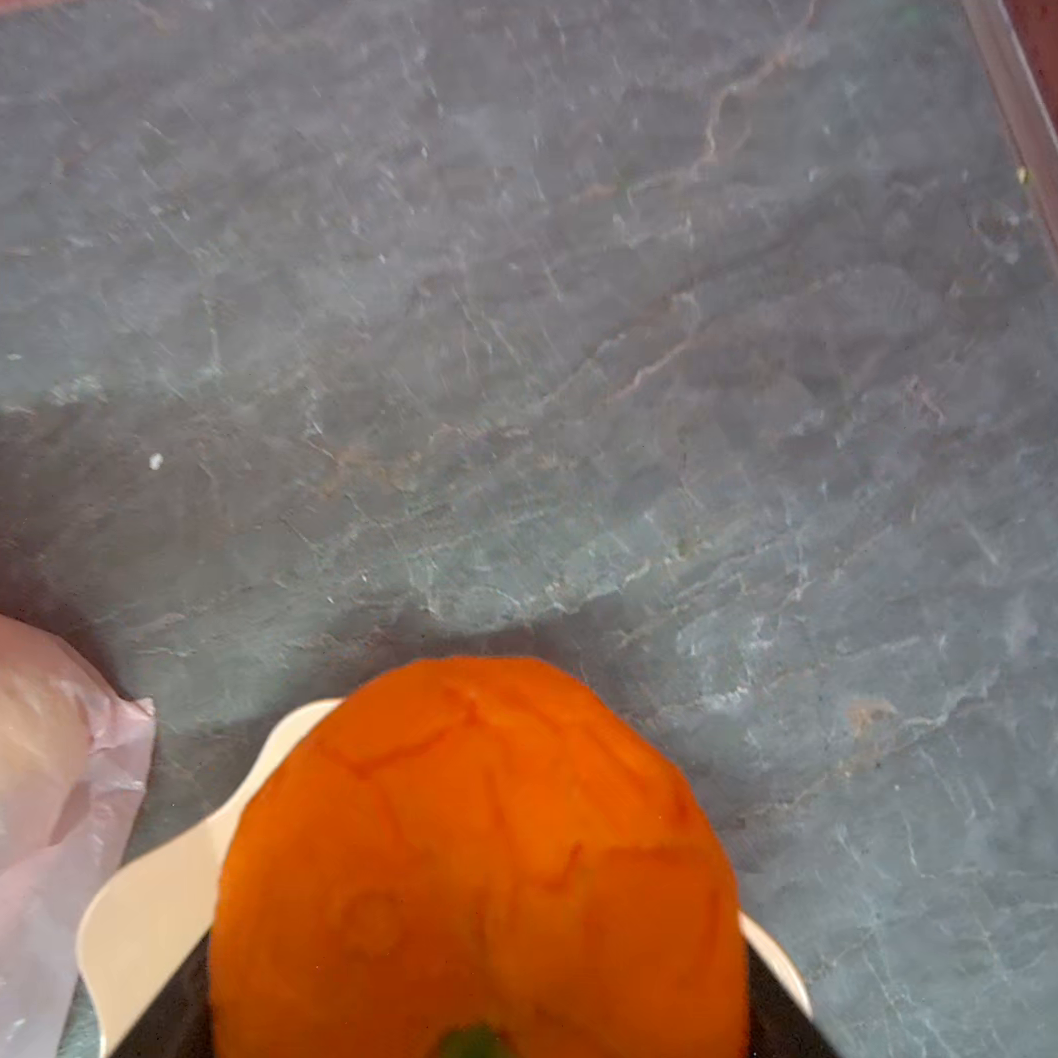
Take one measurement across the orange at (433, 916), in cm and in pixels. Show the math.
Actual span: about 5.3 cm
Opposite edges: (216, 916), (737, 916)
Apparent span = 737 - 216 = 521 px
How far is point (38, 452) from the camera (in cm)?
33.7
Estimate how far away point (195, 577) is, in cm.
32.0
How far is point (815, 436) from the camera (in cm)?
31.5
